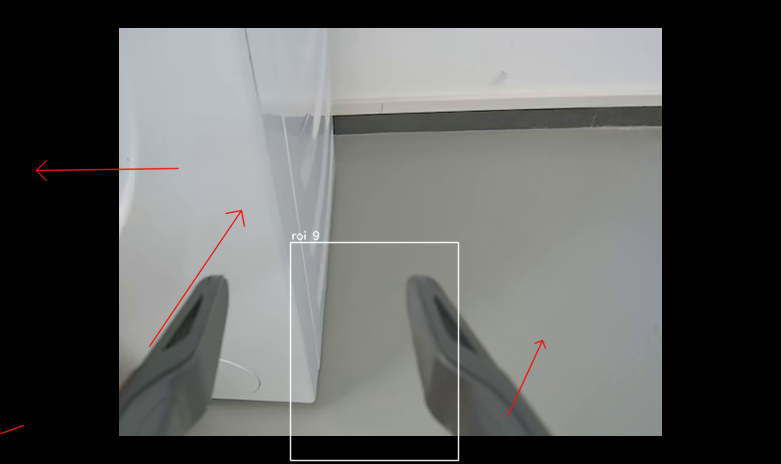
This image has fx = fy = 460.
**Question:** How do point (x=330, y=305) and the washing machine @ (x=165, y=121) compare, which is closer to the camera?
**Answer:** The washing machine @ (x=165, y=121).

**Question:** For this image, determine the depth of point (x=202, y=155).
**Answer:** 0.260 metres.

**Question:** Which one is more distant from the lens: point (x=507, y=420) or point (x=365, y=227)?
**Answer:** Point (x=365, y=227).

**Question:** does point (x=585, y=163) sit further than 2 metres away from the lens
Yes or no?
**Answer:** No.

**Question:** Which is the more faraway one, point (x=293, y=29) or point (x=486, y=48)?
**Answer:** Point (x=486, y=48).

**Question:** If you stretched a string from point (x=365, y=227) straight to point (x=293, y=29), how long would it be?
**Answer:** 0.434 metres.

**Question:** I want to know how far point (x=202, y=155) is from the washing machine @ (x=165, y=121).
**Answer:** 0.028 metres.

